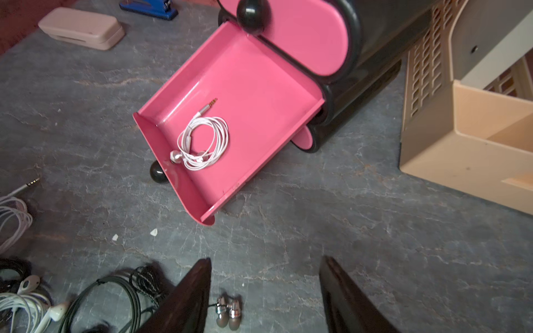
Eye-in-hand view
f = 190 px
fingertip centering move for the black knob at column 254, row 16: 0.4 inches to the left, 4.8 inches up
the black knob at column 254, row 16 depth (from camera): 6.3 inches
